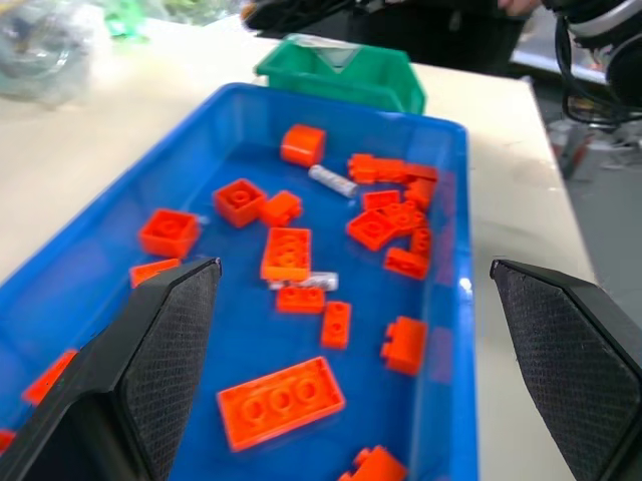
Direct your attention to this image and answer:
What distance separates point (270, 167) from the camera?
0.384 m

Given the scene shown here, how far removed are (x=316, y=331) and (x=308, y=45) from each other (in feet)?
1.194

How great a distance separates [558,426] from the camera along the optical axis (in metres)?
0.075

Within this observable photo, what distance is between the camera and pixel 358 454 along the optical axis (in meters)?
0.196

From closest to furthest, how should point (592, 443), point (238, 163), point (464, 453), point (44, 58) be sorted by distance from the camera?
point (592, 443) → point (464, 453) → point (238, 163) → point (44, 58)

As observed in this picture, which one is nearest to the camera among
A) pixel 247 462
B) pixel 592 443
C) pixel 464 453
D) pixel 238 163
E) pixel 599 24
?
pixel 592 443

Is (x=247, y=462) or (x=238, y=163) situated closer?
(x=247, y=462)

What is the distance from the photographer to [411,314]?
0.866 feet

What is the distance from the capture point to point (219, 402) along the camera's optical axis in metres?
0.197

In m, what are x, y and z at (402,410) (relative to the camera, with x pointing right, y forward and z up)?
(0.045, 0.216, -0.092)

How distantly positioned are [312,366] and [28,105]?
475 millimetres

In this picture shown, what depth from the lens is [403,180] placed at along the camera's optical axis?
0.372m

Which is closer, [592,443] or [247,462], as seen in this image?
[592,443]

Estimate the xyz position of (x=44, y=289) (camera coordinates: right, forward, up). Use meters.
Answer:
(-0.148, 0.208, -0.025)

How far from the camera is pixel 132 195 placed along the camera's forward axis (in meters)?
0.265

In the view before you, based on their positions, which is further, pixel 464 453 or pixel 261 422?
pixel 261 422

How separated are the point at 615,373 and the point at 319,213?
0.933 ft

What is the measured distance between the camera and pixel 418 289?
0.915 ft

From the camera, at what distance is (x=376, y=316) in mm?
263

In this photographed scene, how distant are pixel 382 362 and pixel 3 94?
0.543 meters

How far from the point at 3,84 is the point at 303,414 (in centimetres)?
51.4

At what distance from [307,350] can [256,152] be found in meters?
0.232

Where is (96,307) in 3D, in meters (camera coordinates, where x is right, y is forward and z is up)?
(-0.142, 0.247, -0.041)
